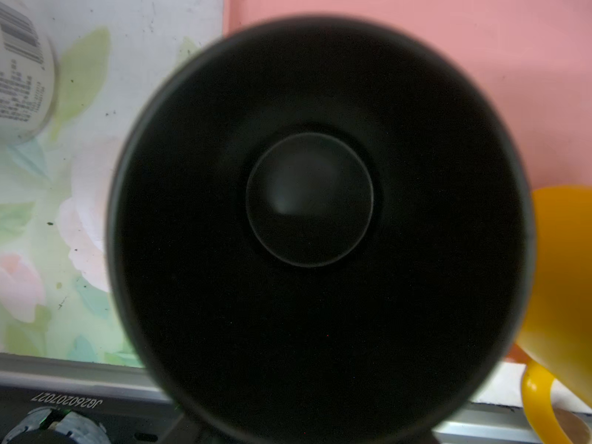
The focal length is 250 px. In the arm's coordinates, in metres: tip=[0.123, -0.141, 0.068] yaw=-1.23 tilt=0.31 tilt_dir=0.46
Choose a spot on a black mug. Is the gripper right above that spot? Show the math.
Black mug: at (310, 200)
Where the gripper would land: (304, 288)
Offset right in the image ~ 0.004 m
Offset up in the image ~ 0.052 m
Image right, in the arm's axes = (cos(yaw), sin(yaw)) = (cos(-1.23), sin(-1.23)) = (0.334, -0.942)
Image up, in the arm's axes = (-sin(yaw), cos(yaw)) = (0.942, 0.334)
Move = offset right * image right + offset up * image up = 0.004 * (0.334, -0.942) + 0.052 * (0.942, 0.334) = (0.050, 0.014) m
Goal = tip + move = (0.123, -0.141) + (0.050, 0.014) = (0.173, -0.127) m
Distance to move = sqrt(0.050**2 + 0.014**2) = 0.052 m
Lined up (within 0.02 m)? 0.052 >= 0.02, so no
